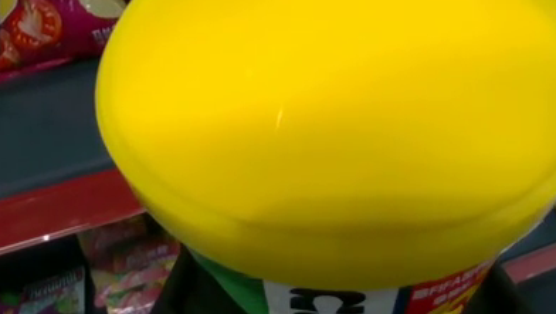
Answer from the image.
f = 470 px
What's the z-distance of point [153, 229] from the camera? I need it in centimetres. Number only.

80.2

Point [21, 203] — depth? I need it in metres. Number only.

0.319

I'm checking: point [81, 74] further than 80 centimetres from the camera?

No.

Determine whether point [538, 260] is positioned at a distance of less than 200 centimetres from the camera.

Yes.

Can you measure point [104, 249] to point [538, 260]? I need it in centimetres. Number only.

72.4

